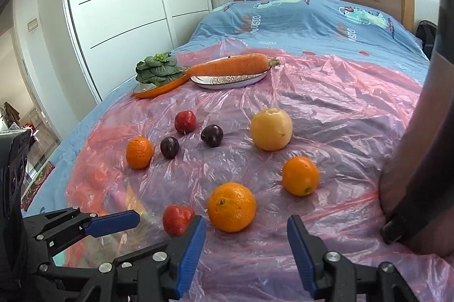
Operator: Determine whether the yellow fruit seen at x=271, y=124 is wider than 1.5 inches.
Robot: Yes
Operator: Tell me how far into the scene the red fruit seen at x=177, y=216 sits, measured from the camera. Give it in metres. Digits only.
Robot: 0.166
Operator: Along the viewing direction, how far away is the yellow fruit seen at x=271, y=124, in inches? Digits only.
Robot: 8.2
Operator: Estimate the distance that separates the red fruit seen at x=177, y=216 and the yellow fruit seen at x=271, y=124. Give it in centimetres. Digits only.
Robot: 13.7
